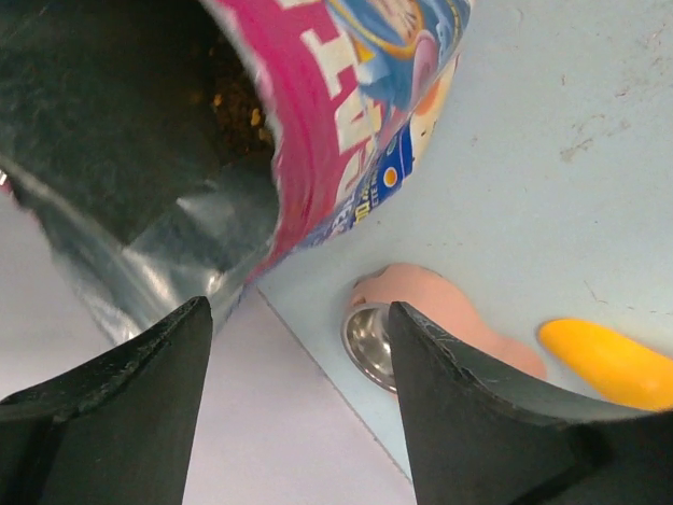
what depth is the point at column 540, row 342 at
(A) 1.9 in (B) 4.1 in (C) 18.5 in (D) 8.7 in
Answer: C
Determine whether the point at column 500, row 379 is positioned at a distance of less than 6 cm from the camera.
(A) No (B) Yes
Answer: A
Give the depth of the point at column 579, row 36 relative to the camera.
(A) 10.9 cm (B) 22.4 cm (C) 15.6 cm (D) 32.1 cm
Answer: D
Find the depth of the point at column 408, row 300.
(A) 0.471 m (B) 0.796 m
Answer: A
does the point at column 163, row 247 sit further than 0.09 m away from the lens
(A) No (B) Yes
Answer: B
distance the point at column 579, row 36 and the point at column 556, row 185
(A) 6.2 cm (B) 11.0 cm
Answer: B
